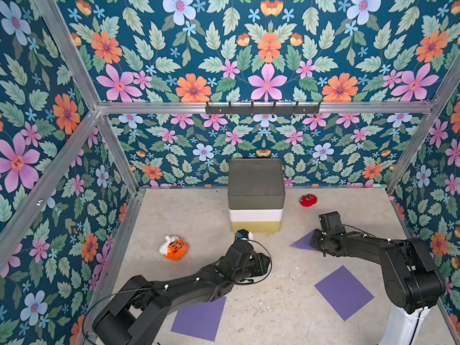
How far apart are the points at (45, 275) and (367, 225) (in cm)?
110.9
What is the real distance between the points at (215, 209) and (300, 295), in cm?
49.6
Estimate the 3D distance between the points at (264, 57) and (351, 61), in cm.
27.6
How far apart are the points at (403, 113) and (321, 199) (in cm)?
44.3
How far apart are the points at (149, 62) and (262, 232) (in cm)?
70.3
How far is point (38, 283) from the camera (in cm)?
72.7
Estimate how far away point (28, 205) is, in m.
0.652
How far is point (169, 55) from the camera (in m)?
0.824
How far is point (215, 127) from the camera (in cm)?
103.1
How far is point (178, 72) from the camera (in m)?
0.867
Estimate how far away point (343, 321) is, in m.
0.854
